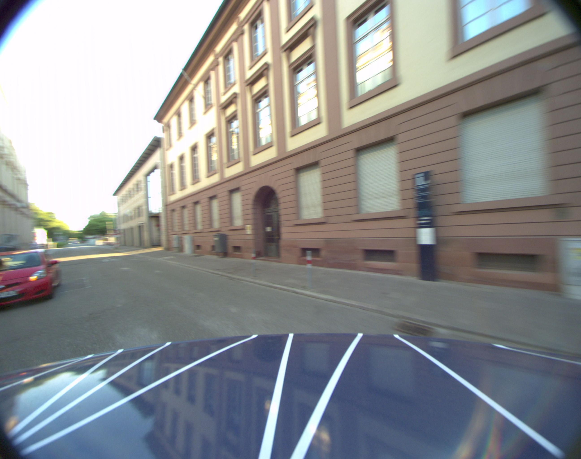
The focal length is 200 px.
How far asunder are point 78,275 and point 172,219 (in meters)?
10.1

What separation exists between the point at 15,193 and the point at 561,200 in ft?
149

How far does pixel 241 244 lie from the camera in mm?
11417

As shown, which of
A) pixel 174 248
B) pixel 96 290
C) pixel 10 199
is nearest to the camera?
pixel 96 290

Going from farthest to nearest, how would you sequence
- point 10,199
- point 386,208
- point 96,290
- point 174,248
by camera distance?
1. point 10,199
2. point 174,248
3. point 96,290
4. point 386,208

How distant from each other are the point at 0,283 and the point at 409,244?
34.4 ft

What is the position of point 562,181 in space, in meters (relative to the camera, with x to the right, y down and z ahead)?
(5.07, -0.94, 3.82)

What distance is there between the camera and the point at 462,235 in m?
4.86

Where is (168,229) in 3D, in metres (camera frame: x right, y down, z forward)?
(-12.31, -0.26, 20.42)

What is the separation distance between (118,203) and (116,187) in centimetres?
804

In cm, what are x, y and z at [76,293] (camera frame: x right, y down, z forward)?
(-707, 203, 668)

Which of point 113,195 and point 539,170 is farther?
point 113,195

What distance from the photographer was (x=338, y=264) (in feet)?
23.4

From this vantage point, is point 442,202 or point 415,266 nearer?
point 442,202

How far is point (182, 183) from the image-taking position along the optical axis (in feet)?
58.8

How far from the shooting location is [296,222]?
8.60m

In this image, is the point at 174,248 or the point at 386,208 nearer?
the point at 386,208

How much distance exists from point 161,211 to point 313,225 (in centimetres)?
2044

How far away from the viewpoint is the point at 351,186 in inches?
265

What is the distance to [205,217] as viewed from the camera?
14.5 m

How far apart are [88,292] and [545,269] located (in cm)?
1198

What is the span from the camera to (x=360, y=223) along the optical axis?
6.53 metres

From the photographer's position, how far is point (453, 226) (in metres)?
4.95
